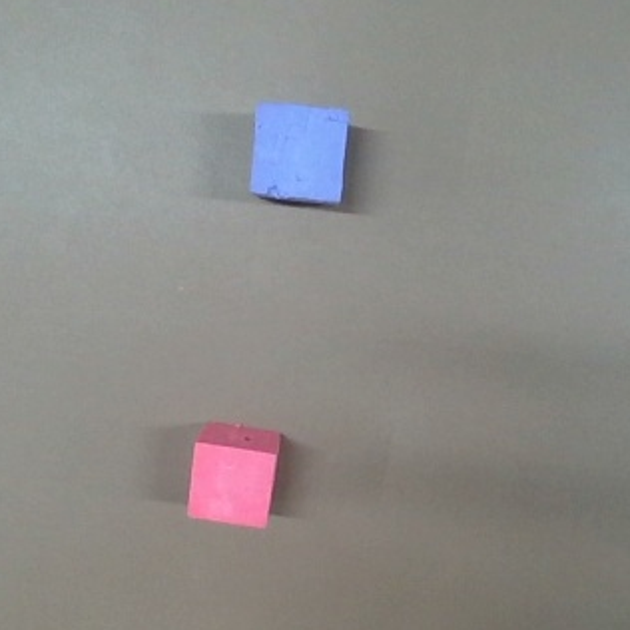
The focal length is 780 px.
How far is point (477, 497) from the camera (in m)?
0.628
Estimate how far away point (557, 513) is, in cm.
62.9
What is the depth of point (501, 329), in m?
0.595
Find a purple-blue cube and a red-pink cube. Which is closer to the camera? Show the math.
Purple-blue cube: pixel (300, 154), depth ≈ 51.3 cm
Red-pink cube: pixel (232, 477), depth ≈ 56.9 cm
Comparison: 51.3 < 56.9
Answer: purple-blue cube
